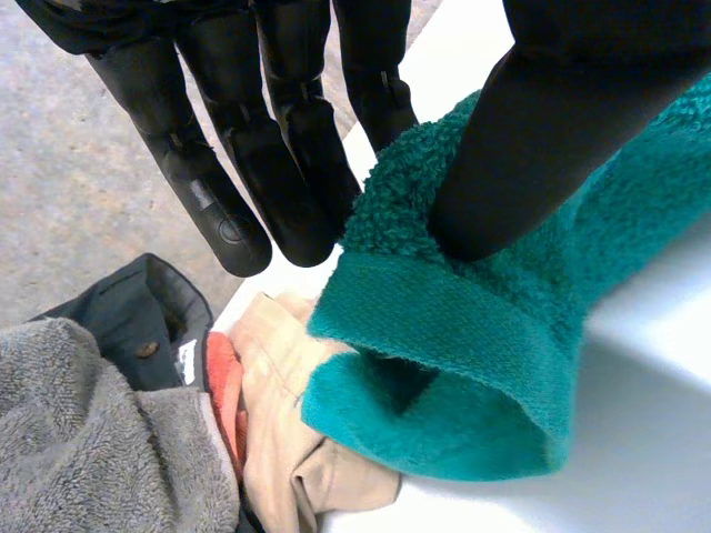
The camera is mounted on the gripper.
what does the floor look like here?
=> It's a mottled grey-beige floor that looks like concrete.
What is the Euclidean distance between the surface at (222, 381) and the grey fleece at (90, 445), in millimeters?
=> 81
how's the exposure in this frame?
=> It's bright, with parts of the white surface washed out.
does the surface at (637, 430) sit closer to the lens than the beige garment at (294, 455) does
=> yep
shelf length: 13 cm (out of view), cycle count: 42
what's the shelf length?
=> 13 cm
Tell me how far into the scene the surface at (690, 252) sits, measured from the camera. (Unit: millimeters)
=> 179
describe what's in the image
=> A black robotic hand is holding a folded teal towel over a white surface, with a pile of grey, dark, red and beige fabric items at the lower left.
